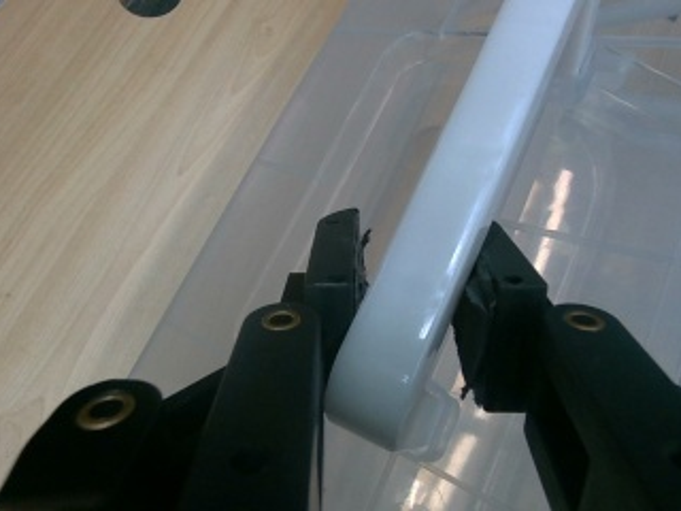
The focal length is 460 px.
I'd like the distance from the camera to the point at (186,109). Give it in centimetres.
Estimated at 35.4cm.
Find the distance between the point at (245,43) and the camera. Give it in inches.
The depth is 14.5in.
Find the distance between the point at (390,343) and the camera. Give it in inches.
That's 3.2in.
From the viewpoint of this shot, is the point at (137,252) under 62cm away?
yes
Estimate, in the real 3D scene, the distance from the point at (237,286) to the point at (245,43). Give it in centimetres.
Straight line: 19.3cm.
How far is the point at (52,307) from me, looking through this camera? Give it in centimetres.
The depth is 31.9cm.
